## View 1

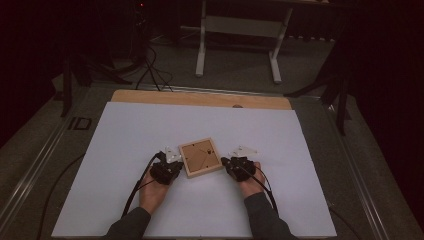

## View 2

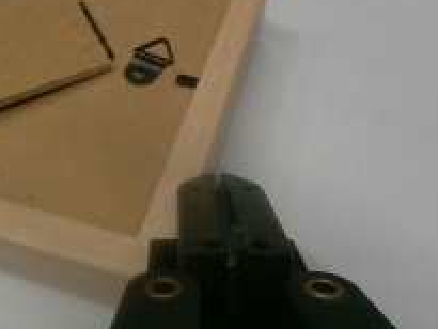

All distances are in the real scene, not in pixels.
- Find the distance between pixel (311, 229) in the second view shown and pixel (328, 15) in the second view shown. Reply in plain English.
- Going straight from pixel (311, 229) in the second view shown to pixel (328, 15) in the second view shown covers 10.0 cm.
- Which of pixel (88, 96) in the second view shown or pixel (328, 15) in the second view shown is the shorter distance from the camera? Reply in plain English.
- Looking at pixel (88, 96) in the second view shown and pixel (328, 15) in the second view shown, what sits nearer the lens is pixel (88, 96) in the second view shown.
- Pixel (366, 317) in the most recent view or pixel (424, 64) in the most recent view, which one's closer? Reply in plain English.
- Between pixel (424, 64) in the most recent view and pixel (366, 317) in the most recent view, the one closer to the camera is pixel (366, 317) in the most recent view.
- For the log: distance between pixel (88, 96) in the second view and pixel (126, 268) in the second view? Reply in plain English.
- A string stretched from pixel (88, 96) in the second view to pixel (126, 268) in the second view would measure 5.0 cm.
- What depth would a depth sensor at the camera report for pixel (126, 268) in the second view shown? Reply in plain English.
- The camera sees pixel (126, 268) in the second view shown at a depth of 8.4 cm.
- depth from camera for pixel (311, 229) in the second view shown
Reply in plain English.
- Looking through the camera, pixel (311, 229) in the second view shown is about 13.7 cm away.
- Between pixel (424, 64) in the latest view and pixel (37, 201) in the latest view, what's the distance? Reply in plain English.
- The distance of pixel (424, 64) in the latest view from pixel (37, 201) in the latest view is about 15.1 cm.
